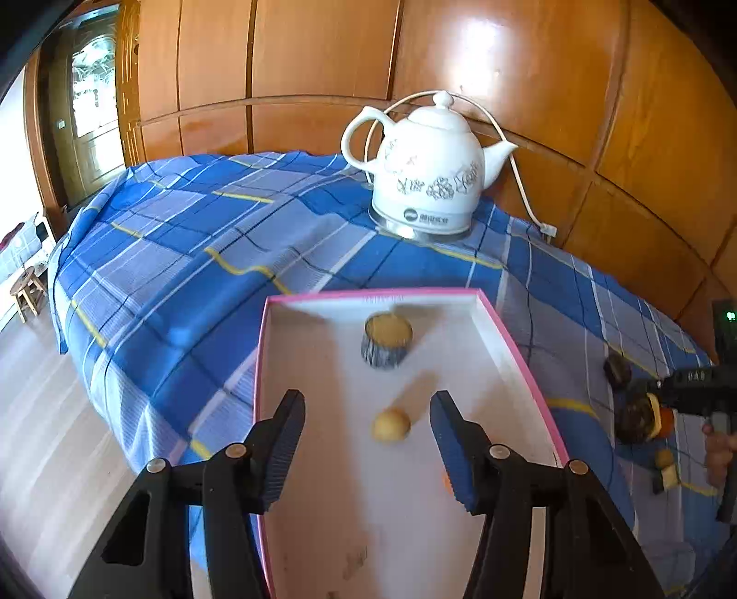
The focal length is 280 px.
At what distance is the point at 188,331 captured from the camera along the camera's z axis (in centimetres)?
19.7

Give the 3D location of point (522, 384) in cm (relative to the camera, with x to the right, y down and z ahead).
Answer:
(11.8, 4.8, 18.8)

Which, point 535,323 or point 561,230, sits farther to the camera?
point 561,230

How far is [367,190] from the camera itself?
43.5 cm

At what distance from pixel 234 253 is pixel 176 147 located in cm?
87.3

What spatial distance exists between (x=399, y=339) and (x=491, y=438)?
0.328ft

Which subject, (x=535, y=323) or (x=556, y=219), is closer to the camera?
(x=535, y=323)

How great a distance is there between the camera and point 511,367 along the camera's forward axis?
0.202 meters

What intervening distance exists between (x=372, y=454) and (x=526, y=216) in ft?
1.618

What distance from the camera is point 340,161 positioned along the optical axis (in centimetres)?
53.7

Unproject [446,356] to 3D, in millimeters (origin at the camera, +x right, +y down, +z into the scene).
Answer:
(66, 29, 224)

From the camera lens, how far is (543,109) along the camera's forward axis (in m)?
0.300

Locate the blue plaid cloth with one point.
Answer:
[184,257]

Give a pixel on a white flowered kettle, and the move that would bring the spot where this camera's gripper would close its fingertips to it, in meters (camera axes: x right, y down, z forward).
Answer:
(429,170), offset (0.073, -0.210, 0.160)

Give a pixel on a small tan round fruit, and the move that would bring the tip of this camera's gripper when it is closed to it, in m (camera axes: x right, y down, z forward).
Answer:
(390,425), offset (0.015, 0.027, 0.030)

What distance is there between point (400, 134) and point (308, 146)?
0.360 meters

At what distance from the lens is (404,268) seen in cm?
30.3

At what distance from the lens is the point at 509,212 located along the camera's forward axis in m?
0.458

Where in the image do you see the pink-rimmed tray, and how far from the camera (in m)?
[430, 491], 0.151 m

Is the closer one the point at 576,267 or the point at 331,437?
the point at 331,437

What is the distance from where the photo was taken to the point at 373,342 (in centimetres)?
19.8
